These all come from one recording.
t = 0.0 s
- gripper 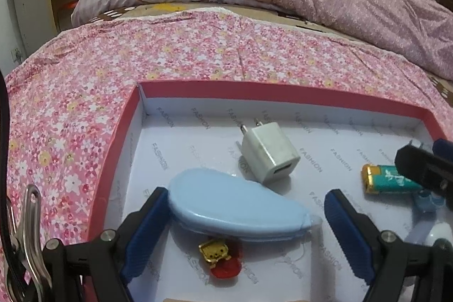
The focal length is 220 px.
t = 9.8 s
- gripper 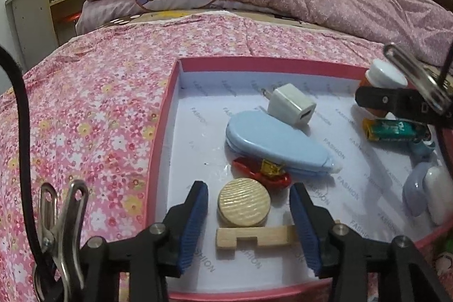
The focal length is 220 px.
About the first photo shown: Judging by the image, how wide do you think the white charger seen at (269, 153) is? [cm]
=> 2.9 cm
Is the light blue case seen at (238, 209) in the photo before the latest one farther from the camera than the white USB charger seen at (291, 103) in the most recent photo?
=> No
